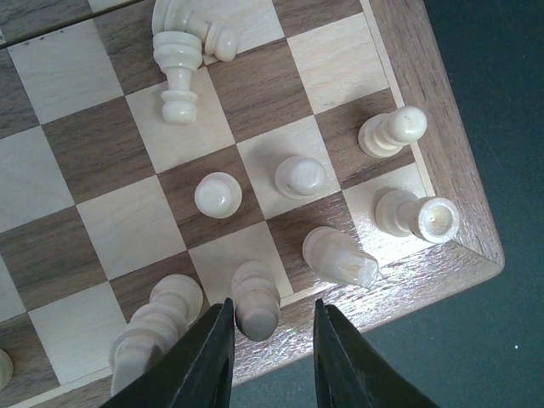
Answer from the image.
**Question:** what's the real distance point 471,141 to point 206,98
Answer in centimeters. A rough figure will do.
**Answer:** Somewhere around 12 cm.

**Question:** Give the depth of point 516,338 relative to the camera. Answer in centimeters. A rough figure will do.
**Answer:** The camera is 16 cm from point 516,338.

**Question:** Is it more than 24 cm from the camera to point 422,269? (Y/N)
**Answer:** N

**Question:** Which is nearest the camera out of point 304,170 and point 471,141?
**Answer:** Point 304,170 is closer.

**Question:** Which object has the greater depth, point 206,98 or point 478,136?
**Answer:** Point 478,136 is more distant.

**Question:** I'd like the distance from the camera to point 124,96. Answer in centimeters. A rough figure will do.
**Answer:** Roughly 12 cm from the viewpoint.

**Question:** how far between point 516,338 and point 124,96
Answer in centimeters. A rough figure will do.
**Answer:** I'd say 20 cm.

